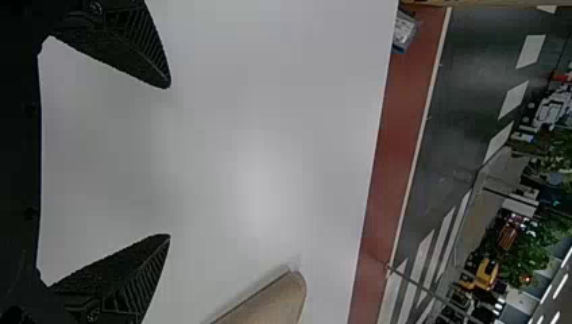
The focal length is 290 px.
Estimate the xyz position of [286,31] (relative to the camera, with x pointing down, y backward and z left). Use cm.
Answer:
(-13.9, -31.3, 0.0)

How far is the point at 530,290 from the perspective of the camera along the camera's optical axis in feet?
28.648

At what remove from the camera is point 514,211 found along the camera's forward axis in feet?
30.531

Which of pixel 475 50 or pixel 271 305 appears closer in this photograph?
pixel 271 305

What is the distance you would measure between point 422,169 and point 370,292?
1.554 metres

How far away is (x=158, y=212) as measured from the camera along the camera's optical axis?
0.277 m

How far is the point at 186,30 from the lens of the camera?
0.792ft

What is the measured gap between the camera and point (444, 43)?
262.1 centimetres

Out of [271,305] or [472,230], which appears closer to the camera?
[271,305]

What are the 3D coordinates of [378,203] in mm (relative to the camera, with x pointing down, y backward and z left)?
(394, -2713, -857)

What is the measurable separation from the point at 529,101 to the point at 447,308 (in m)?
5.913

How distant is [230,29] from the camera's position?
268 millimetres

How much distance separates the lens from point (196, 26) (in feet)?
0.807

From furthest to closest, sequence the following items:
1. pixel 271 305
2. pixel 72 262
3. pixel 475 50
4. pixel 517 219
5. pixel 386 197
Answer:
pixel 517 219, pixel 475 50, pixel 386 197, pixel 271 305, pixel 72 262

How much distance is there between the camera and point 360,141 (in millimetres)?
491

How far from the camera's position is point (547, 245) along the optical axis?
9183 mm

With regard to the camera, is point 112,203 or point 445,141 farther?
point 445,141

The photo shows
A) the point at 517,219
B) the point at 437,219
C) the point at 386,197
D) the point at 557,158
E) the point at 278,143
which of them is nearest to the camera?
the point at 278,143

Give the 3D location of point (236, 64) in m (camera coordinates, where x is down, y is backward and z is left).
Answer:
(-0.094, -0.284, 0.048)

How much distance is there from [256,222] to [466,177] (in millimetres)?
5725

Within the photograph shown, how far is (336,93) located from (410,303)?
19.192 feet

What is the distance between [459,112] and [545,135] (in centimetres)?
604.1

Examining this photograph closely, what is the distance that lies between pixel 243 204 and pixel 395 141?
7.932ft
